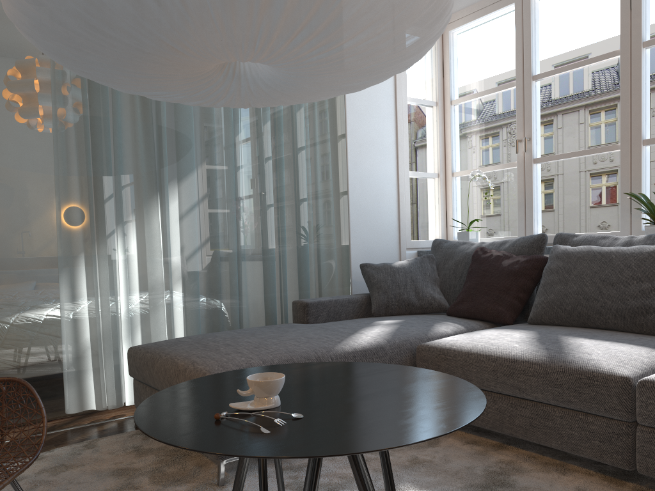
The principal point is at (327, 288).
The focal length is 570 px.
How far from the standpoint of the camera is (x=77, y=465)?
227cm

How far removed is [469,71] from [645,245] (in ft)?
99.3

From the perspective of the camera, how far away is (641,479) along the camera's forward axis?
6.35ft

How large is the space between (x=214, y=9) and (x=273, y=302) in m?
2.13

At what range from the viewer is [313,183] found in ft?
11.8

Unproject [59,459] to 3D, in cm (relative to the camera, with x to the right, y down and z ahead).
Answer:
(-111, 71, 234)

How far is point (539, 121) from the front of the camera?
36327mm

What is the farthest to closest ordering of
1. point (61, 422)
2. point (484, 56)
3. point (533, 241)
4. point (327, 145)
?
point (484, 56) → point (327, 145) → point (533, 241) → point (61, 422)

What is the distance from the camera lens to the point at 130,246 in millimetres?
2932

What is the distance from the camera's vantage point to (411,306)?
3.27m

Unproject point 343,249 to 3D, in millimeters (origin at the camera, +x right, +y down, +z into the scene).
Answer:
(104, -255, 3756)

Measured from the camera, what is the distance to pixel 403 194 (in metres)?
4.04

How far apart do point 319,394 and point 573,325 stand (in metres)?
1.65

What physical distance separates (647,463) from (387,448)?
117cm

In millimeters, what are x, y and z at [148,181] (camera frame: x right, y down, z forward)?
(-941, -563, 2979)

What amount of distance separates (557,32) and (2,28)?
29.4m

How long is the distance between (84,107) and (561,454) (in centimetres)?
267

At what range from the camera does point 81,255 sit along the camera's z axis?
2794 millimetres

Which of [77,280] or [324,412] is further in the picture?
[77,280]

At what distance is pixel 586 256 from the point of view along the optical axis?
8.70 ft

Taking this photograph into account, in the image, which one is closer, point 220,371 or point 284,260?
point 220,371

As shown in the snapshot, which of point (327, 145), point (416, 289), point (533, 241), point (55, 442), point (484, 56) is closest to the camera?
point (55, 442)

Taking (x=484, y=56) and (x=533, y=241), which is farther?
(x=484, y=56)
